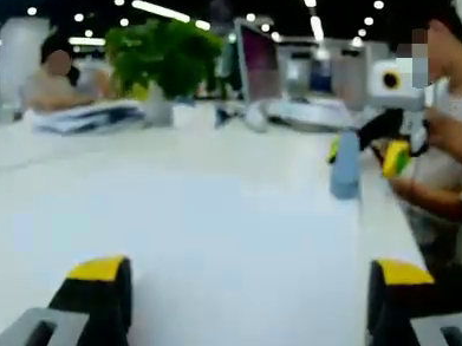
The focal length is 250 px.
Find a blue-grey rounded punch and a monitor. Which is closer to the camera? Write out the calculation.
Blue-grey rounded punch: at (345, 173), depth ≈ 21.3 cm
Monitor: at (258, 54), depth ≈ 71.3 cm
Compare the depths: 21.3 < 71.3
Answer: blue-grey rounded punch
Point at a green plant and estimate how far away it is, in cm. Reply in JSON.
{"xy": [174, 54], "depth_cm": 49.7}
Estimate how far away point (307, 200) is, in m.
0.228
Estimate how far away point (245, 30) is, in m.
0.622
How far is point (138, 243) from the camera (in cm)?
15.0
